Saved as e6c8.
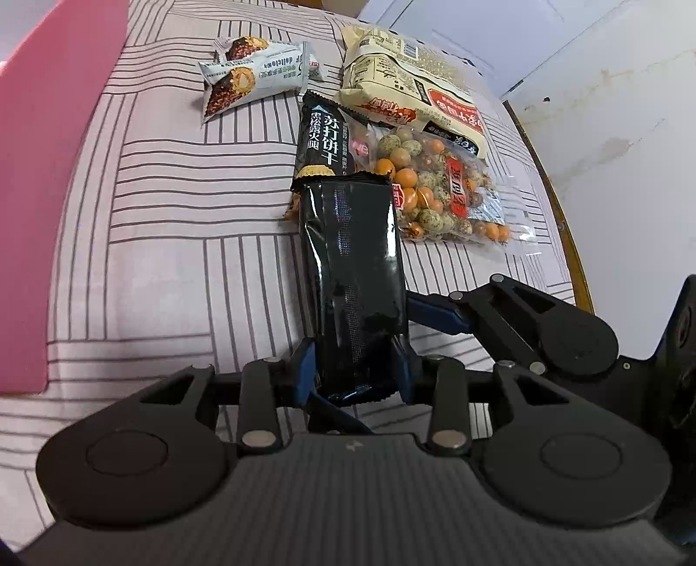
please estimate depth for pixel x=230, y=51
20.3 centimetres.
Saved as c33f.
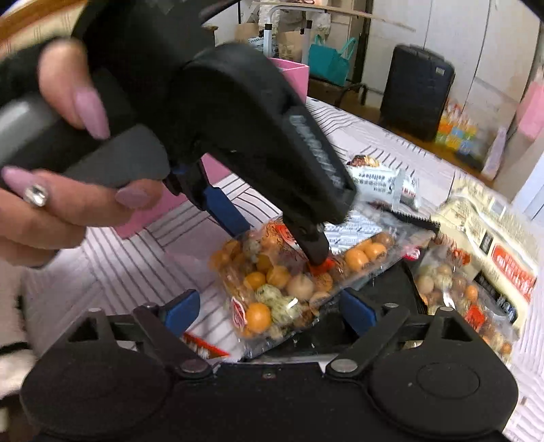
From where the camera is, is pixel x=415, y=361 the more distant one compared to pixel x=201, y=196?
No.
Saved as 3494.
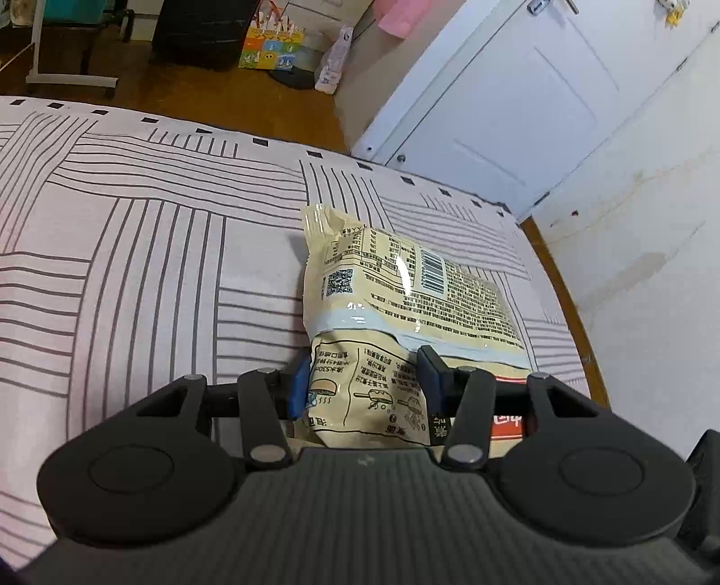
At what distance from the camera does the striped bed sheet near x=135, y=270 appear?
14.2 centimetres.
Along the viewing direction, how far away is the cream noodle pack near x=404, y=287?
16.2 centimetres.
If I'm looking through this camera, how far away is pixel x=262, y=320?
16.7 centimetres.
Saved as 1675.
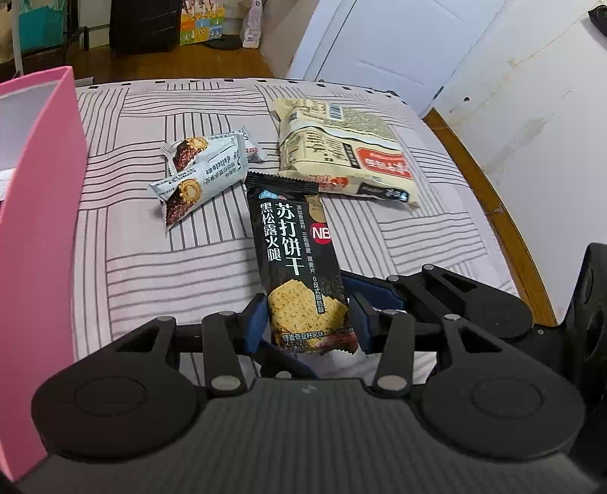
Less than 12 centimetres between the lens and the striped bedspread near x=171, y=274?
No.
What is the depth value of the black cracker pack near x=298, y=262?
17.2 centimetres.
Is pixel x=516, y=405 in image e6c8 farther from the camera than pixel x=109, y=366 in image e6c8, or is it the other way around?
Pixel x=109, y=366 in image e6c8.
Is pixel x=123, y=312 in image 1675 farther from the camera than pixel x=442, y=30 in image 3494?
No.
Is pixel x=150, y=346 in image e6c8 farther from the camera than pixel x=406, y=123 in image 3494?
No.
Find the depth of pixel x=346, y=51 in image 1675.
109.6 centimetres.
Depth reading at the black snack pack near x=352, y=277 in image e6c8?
15.4 centimetres.
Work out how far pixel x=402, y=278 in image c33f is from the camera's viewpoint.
18.0 centimetres.
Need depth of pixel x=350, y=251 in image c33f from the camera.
17.5 centimetres.
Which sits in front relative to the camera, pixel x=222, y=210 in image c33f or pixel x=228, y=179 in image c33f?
Pixel x=222, y=210 in image c33f.
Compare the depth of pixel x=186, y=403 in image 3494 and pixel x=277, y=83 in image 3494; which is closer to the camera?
Pixel x=186, y=403 in image 3494.
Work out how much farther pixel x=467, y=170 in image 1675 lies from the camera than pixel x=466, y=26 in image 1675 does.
43.2 centimetres.
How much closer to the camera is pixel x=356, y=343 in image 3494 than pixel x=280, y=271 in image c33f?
3.0 centimetres.
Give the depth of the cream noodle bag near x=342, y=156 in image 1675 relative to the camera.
28.2 centimetres.
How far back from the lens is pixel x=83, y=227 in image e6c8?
13.9 centimetres.
